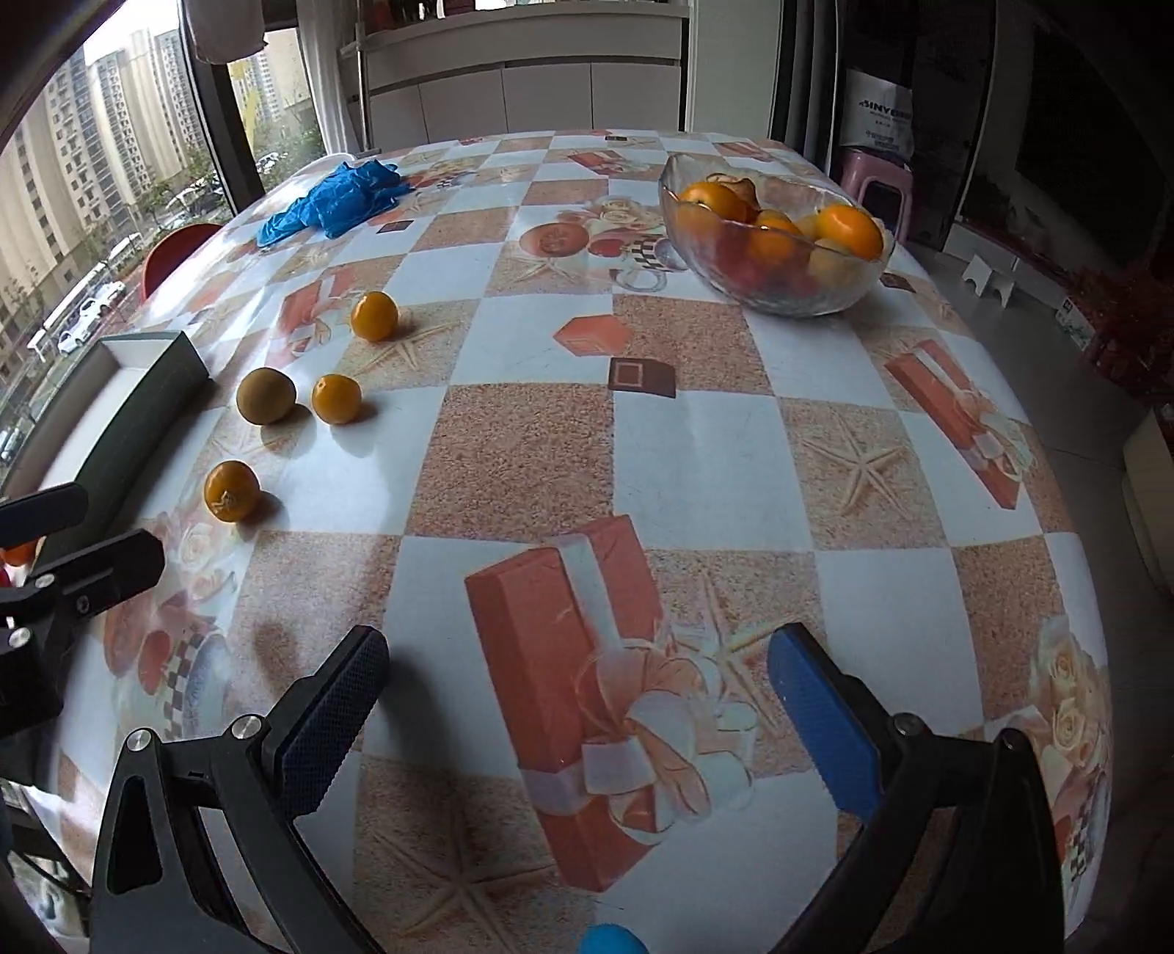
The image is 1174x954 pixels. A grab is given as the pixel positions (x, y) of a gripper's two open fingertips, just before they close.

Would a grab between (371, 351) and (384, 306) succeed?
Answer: Yes

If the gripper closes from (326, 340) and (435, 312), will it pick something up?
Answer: Yes

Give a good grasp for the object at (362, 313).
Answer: [[316, 352], [443, 302]]

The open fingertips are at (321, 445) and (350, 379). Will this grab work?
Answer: Yes

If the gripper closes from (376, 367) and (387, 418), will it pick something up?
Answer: No

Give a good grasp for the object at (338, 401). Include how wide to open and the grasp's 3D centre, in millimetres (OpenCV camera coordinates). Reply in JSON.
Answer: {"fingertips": [[326, 465], [354, 365]], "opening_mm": 55, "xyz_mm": [-93, -36, 159]}

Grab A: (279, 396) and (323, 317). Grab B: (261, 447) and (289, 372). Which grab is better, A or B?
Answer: B

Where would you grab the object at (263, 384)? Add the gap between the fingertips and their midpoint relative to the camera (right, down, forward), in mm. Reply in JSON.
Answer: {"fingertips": [[247, 462], [296, 363]], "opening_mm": 60, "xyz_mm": [-133, -41, 163]}

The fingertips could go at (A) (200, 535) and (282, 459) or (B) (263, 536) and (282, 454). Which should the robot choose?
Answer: A

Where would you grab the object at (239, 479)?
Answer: [[207, 545], [276, 456]]

